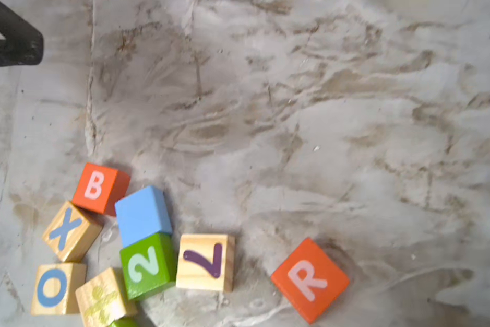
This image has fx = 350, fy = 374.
What does the glared wood block at column 207, row 250 measure across? (Unit: inches) Leave out the unit.
Answer: 1.3
Work out how far the glared wood block at column 207, row 250 is from the camera's viewpoint. (Unit: inches) Leave out the unit.
Answer: 7.9
